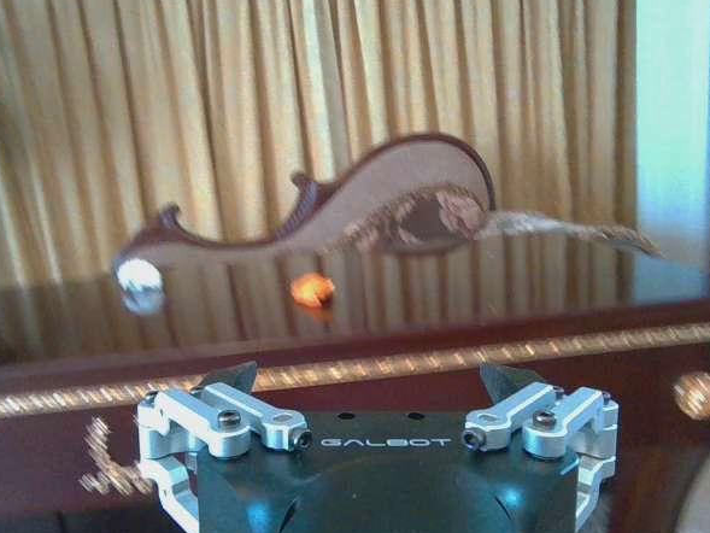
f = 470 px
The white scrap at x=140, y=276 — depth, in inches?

27.4

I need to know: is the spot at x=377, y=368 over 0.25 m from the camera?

Yes

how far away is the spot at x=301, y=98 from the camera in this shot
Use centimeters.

242.2

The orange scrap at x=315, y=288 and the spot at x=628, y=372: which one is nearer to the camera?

spot at x=628, y=372

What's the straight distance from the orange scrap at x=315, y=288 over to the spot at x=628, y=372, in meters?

0.319

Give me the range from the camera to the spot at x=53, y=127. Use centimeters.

238.2

